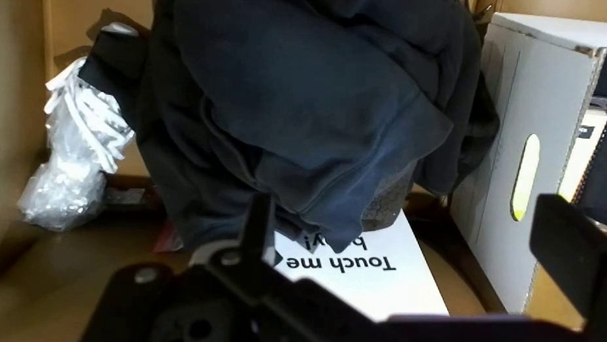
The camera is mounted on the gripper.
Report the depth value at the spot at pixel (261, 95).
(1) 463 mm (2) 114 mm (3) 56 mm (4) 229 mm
1
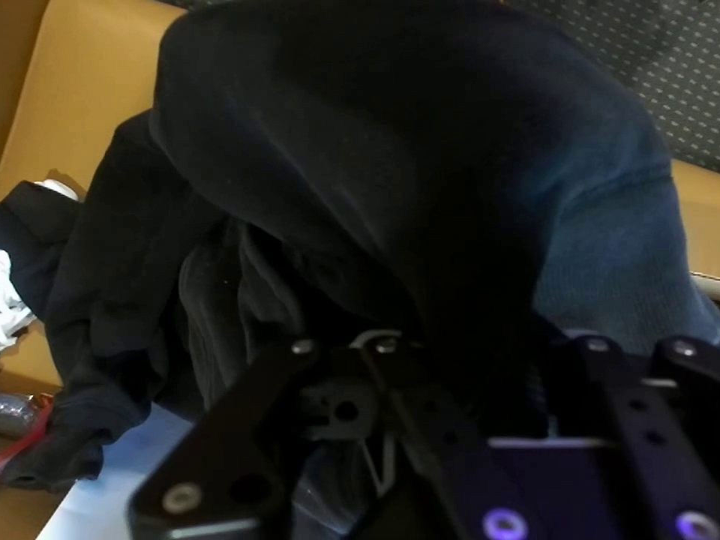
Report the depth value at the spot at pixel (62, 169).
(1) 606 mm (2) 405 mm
1
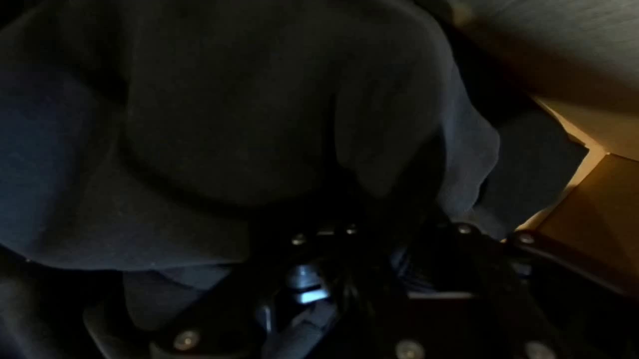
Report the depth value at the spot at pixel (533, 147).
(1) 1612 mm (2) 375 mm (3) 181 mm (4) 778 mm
2
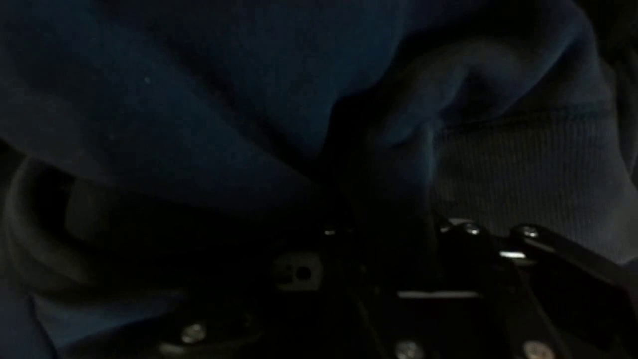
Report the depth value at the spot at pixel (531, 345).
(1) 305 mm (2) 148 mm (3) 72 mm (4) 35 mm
3
